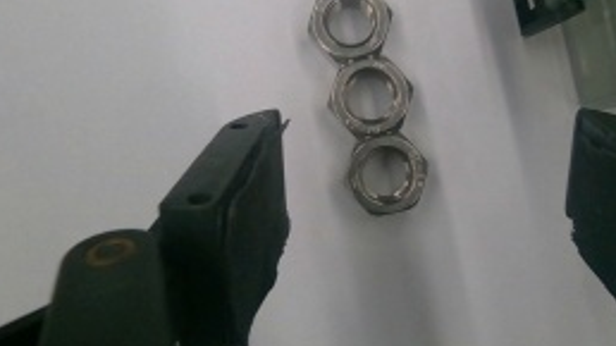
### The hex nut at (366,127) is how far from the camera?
14.4 cm

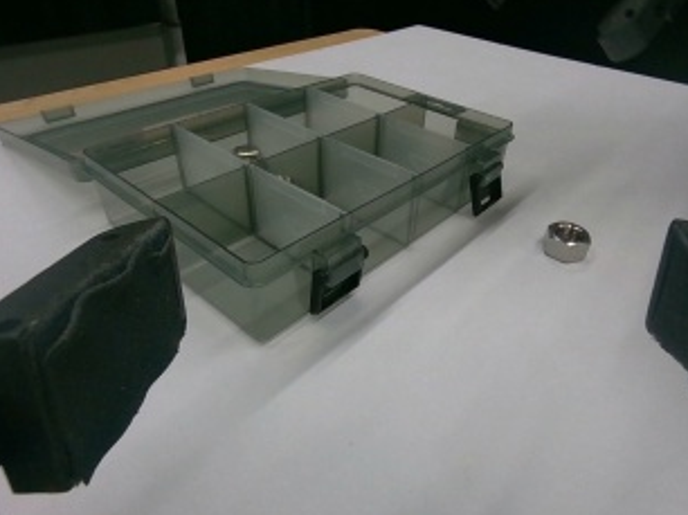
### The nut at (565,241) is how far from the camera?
25.0 cm

